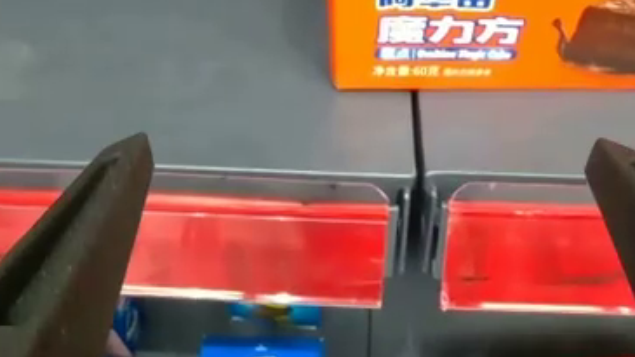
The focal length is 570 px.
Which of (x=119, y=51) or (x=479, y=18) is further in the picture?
(x=119, y=51)

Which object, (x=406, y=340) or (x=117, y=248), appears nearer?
(x=117, y=248)

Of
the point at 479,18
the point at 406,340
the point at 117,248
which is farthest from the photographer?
the point at 406,340

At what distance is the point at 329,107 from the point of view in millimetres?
219

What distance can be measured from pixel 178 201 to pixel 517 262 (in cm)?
11.9

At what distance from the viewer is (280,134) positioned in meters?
0.211

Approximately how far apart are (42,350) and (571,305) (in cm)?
17.9

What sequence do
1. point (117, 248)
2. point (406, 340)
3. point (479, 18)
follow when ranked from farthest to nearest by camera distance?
point (406, 340)
point (479, 18)
point (117, 248)

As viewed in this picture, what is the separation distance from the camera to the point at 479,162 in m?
0.199

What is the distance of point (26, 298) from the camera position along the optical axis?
3.26 inches

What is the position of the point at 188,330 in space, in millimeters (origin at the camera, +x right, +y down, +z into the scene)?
(-136, 161, 612)

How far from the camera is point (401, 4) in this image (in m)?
0.193

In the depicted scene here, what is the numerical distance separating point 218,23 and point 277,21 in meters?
0.026

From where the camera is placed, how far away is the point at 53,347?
0.079 metres

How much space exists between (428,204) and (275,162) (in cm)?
5.6

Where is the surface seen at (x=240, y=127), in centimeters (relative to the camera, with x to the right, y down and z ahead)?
(-2.8, -1.9, 21.3)

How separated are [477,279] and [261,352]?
29.7 cm

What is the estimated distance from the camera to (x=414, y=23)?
0.198 metres

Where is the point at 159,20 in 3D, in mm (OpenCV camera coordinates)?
(-71, -71, 256)

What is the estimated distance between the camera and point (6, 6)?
0.265 meters

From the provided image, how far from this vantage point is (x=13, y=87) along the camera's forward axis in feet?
0.754

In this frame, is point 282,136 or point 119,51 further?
point 119,51

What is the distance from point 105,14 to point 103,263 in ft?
0.635
